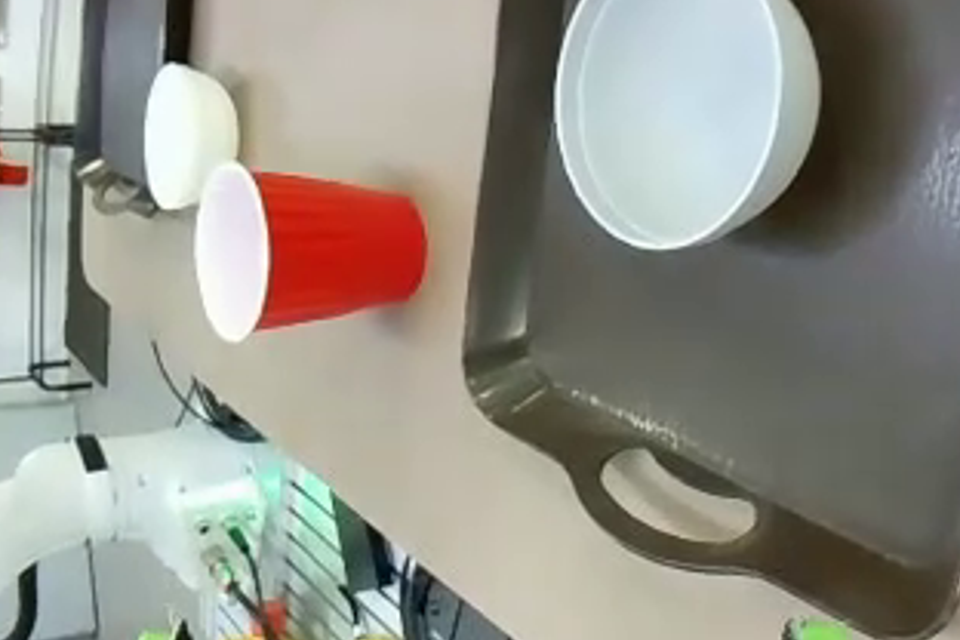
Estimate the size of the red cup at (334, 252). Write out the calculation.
Physical size ~ 13.6 cm
Endpoints: (195, 252), (426, 252)
Size in pixels = 426 - 195 = 231 px
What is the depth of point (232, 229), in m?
0.611
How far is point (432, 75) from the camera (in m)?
0.611
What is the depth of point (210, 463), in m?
1.166
